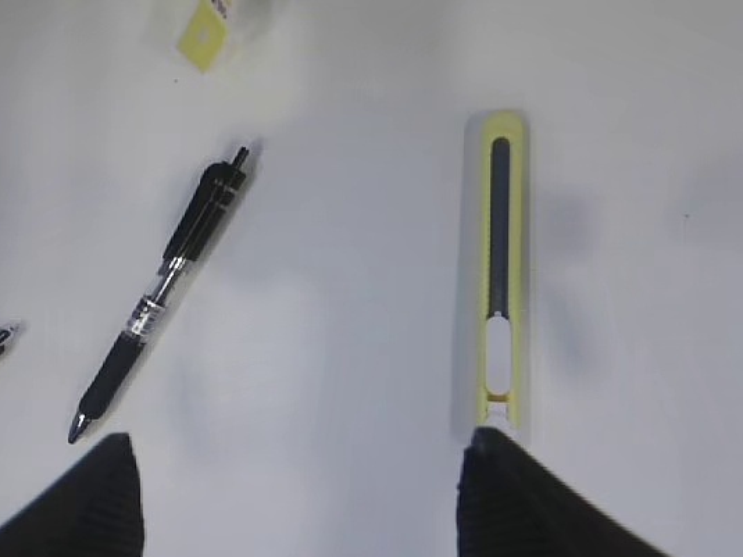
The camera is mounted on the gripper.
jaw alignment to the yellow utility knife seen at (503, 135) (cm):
8.0 to the right and 2.7 up
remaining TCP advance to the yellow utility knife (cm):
15.3
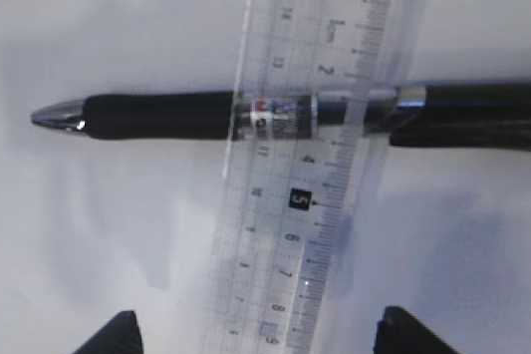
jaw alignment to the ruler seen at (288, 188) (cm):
0.9 to the right and 3.0 up
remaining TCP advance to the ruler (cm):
1.5
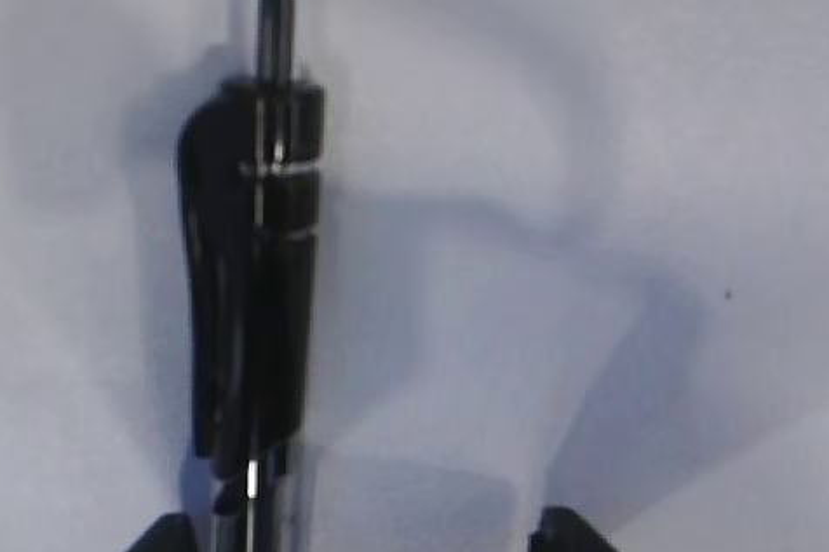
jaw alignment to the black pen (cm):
1.1 to the left and 5.5 up
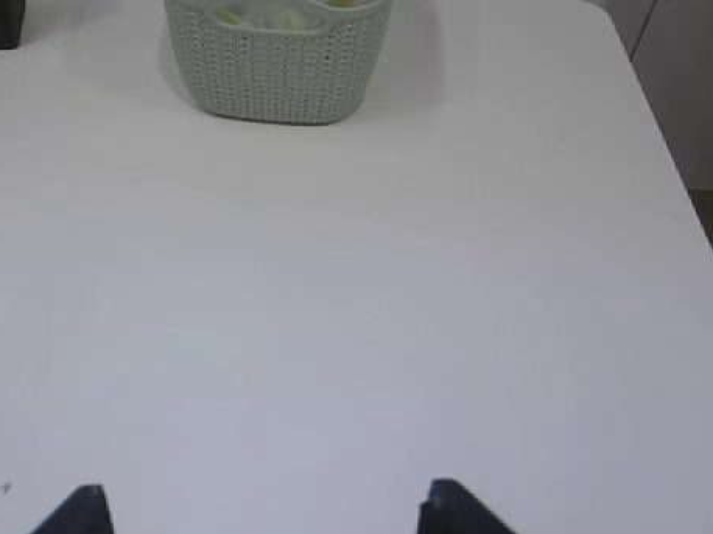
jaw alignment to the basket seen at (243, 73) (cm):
0.3 to the left and 2.7 up
